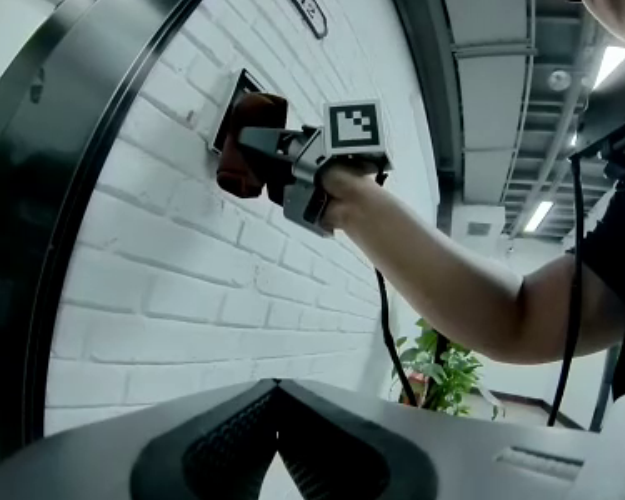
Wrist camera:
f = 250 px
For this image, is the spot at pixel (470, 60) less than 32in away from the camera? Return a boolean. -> false
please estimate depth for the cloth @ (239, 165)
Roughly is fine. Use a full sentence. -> The camera sees the cloth @ (239, 165) at a depth of 12in.
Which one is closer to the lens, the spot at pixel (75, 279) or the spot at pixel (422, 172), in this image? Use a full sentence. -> Of the spot at pixel (75, 279) and the spot at pixel (422, 172), the camera is closer to the spot at pixel (75, 279).
